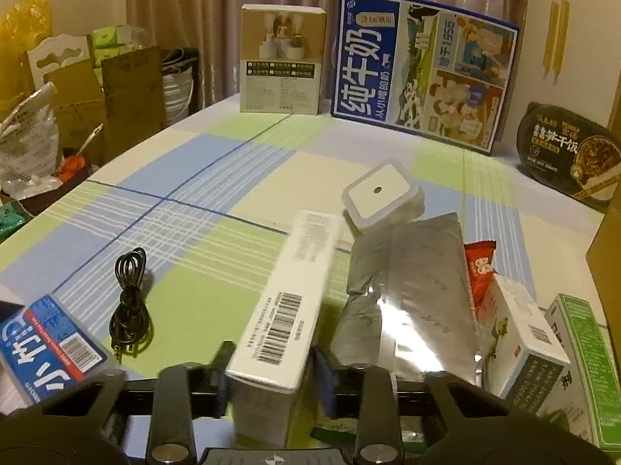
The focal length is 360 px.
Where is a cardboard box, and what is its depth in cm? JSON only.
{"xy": [265, 369], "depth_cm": 10.8}
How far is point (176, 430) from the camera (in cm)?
6.5
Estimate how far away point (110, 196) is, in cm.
34.9
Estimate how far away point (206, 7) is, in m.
1.25
